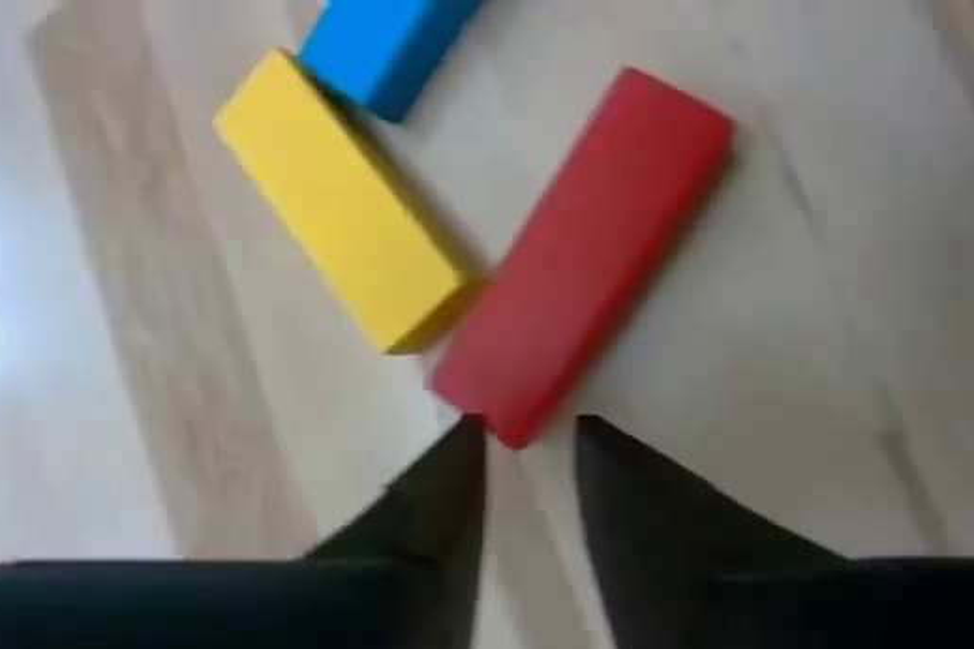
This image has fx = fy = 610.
Input: Are the gripper fingertips closer than 87 mm to the block at pixel [590, 244]?
Output: yes
